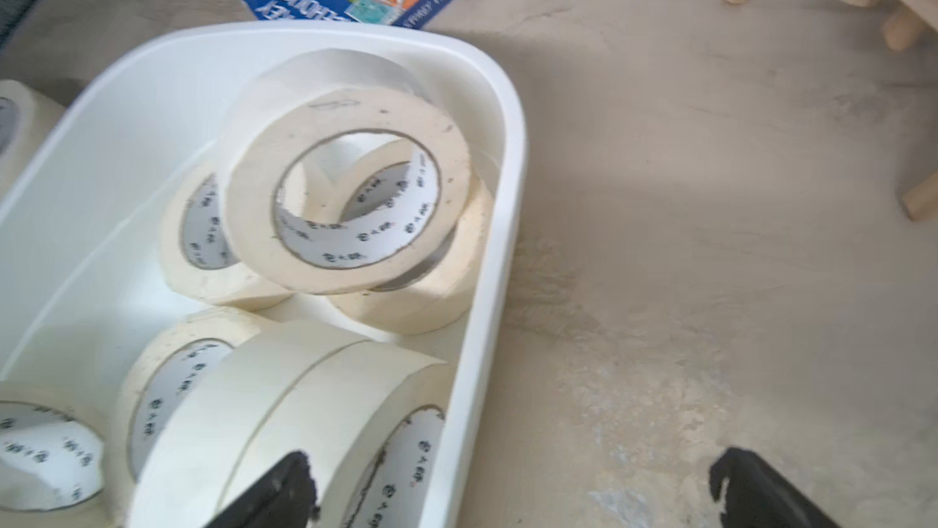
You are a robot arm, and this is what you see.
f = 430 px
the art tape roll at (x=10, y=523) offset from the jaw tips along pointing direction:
6 centimetres
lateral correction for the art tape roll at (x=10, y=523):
left
